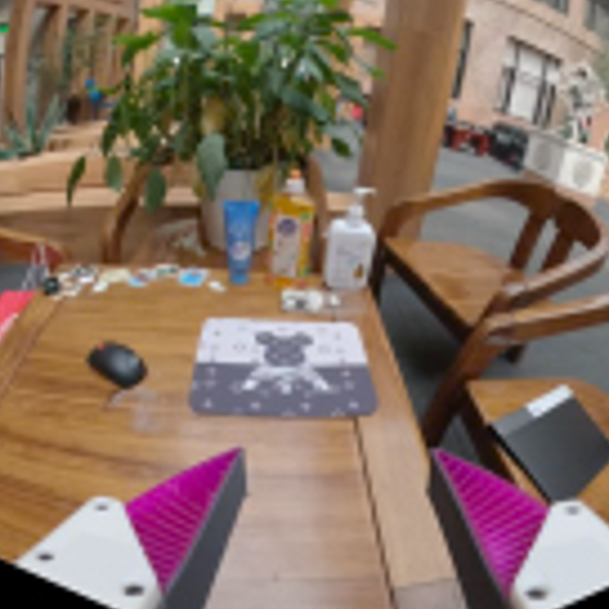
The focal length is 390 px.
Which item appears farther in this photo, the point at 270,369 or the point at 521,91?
the point at 521,91

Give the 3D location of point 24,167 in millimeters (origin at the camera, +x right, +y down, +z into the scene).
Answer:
(-1802, -866, 1878)

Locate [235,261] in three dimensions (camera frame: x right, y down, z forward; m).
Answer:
(-0.131, -0.080, 0.725)

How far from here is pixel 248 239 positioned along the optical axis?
71.4 centimetres

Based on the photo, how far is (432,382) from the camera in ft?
4.768

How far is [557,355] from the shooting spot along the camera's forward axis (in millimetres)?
1598

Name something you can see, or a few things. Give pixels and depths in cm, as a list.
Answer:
- wooden table [38, 441]: 38.9 cm

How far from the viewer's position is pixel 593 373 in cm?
149.5

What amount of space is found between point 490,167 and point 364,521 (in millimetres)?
6002

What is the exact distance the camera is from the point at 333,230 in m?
0.701

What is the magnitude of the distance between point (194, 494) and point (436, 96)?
177.9 centimetres

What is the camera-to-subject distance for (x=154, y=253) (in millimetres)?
1173

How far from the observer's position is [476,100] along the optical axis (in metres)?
6.097

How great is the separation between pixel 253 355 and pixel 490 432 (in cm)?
48.9

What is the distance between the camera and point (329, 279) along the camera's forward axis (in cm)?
75.3

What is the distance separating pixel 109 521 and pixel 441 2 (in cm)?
187.3

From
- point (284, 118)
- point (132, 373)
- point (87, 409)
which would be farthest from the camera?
point (284, 118)

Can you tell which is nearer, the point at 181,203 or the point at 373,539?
the point at 373,539
